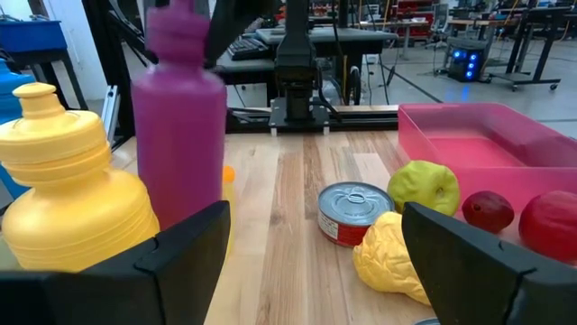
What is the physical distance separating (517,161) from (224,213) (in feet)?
1.805

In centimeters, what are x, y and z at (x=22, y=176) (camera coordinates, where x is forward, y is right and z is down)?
(14.5, -13.4, 0.7)

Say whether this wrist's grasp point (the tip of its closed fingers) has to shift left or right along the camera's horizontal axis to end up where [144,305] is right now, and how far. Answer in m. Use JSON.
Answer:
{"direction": "left", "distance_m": 0.038}

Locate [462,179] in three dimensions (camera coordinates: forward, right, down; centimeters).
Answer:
(33.3, 19.9, 1.8)

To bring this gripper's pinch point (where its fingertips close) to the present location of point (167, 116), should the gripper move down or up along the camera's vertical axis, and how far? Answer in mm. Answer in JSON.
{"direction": "up", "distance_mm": 53}

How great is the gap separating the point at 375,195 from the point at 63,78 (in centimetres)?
359.5

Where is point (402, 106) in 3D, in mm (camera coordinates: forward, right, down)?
(572, 223, -110)

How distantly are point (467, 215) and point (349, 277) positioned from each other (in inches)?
6.26

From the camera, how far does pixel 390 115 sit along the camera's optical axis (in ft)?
2.137

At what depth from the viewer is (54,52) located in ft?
8.218

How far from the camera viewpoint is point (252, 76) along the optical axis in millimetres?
998

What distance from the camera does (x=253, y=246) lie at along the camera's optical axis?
324mm

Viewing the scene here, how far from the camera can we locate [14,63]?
2329 mm

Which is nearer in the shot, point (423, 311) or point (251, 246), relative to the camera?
point (423, 311)

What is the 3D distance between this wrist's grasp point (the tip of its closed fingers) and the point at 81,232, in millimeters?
128

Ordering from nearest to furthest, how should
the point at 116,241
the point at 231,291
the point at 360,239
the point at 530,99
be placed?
the point at 116,241
the point at 231,291
the point at 360,239
the point at 530,99

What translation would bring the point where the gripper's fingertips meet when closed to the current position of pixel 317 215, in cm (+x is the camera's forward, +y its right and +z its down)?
(26.0, 2.6, 4.7)

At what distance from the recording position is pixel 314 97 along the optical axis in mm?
675

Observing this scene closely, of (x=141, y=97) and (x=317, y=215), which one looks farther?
(x=317, y=215)

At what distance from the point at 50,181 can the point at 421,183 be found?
30.6 cm

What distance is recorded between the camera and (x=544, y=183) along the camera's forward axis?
325mm

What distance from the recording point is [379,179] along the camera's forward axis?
44.1cm

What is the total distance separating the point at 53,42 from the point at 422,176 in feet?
10.554

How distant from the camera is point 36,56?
7.911 feet

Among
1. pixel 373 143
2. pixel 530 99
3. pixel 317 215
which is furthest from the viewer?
pixel 530 99

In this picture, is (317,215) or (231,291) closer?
(231,291)

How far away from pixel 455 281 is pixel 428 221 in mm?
18
